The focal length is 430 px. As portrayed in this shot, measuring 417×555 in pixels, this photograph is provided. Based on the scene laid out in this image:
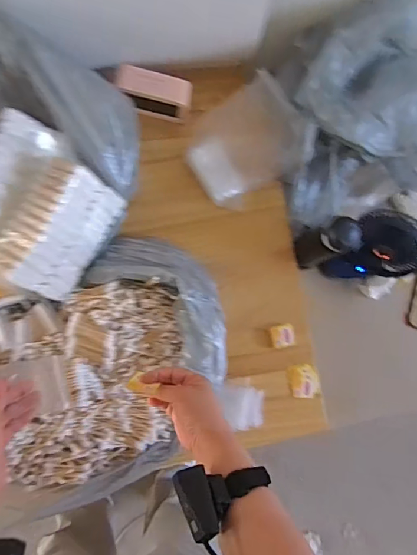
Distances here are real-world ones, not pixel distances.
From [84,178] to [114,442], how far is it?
1.422 ft

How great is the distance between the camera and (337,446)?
1.363 metres

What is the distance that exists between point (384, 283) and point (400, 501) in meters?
0.914

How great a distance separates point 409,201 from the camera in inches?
38.21

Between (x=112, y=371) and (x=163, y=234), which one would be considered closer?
(x=112, y=371)

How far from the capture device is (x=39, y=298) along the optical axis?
2.325 feet

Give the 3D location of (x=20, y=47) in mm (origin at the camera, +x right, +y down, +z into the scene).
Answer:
(-259, -315, 639)

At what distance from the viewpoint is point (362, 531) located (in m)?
1.355

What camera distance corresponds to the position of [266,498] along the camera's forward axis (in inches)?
17.18

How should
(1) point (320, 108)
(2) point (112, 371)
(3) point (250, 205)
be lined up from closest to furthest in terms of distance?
(2) point (112, 371), (1) point (320, 108), (3) point (250, 205)

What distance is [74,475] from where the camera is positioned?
0.704 m

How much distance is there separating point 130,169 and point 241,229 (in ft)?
0.936

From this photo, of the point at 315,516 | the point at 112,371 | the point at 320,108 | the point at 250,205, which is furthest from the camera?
the point at 315,516

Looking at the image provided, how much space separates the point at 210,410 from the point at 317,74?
2.052ft

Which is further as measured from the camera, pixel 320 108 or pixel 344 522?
pixel 344 522

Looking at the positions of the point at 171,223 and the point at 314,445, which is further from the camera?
the point at 314,445

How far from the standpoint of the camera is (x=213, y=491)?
0.432 meters

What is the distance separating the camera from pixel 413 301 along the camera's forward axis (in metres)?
0.988

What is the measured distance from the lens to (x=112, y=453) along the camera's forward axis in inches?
28.71

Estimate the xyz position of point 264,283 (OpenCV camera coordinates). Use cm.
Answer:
(12.5, 1.7, 96.3)

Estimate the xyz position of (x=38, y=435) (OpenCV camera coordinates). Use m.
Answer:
(-0.277, 0.261, 0.701)

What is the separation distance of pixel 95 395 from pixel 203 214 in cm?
44.7

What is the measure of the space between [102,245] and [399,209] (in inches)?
26.03
